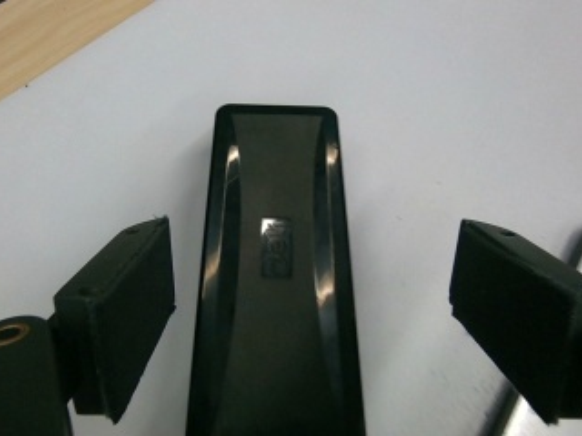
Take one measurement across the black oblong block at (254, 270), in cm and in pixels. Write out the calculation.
Real size ≈ 4.8 cm
Opposite edges: (202, 270), (350, 270)
Apparent size = 350 − 202 = 148 px
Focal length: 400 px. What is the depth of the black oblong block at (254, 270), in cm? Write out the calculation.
Distance from the camera = focal length × real size / apparent size = 400 × 4.8 / 148 = 13.0 cm
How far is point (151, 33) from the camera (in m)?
0.218
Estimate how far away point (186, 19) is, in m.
0.224
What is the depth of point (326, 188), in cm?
14.2
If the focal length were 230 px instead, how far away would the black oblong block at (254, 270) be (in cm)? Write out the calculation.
Distance from the camera = focal length × real size / apparent size = 230 × 4.8 / 148 = 7.5 cm
